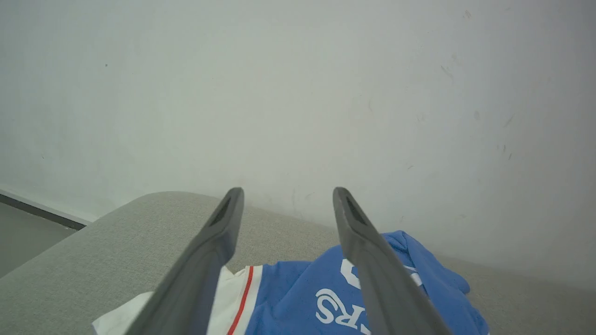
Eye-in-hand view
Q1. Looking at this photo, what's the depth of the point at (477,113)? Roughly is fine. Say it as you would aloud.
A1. Seventeen inches

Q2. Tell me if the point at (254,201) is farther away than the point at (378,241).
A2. Yes

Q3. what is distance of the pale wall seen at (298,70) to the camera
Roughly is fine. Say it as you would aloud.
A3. Eighteen inches

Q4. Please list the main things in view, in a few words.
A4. Blue and white garment, grey surface, pale wall, gripper fingers

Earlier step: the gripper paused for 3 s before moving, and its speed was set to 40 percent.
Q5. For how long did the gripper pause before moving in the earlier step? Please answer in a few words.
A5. 3 s

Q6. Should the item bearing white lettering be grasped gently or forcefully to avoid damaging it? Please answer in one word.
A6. Gently

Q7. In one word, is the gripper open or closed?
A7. Open

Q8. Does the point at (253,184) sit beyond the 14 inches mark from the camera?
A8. Yes

